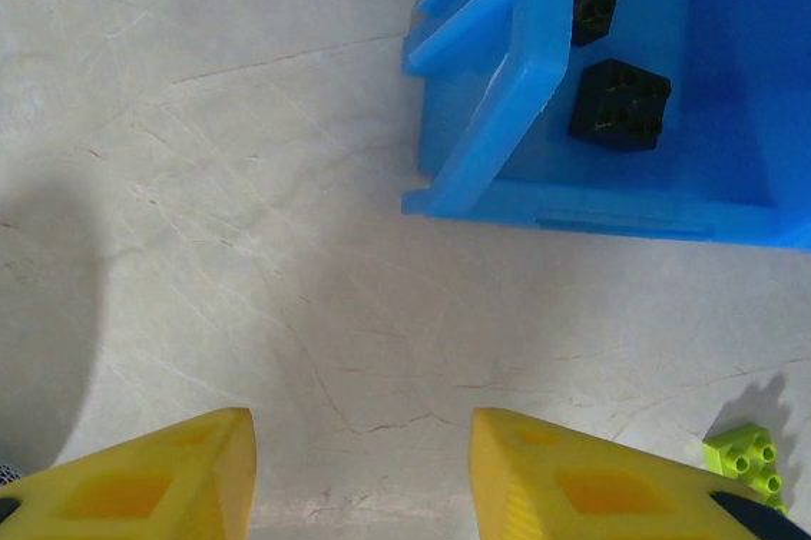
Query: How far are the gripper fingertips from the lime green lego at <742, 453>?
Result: Looks like 26.5 cm.
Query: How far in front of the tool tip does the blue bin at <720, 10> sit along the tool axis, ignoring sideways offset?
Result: Roughly 19.5 cm ahead of the tips.
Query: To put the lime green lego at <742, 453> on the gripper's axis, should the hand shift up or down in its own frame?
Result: It's down.
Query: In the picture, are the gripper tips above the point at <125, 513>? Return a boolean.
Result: True.
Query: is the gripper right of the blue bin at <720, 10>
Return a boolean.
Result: false
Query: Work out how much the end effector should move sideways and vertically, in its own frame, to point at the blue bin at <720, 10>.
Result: It's 16.0 cm right and 5.0 cm up in the gripper's frame.
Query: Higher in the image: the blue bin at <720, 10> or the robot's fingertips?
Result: The blue bin at <720, 10> is higher in the image.
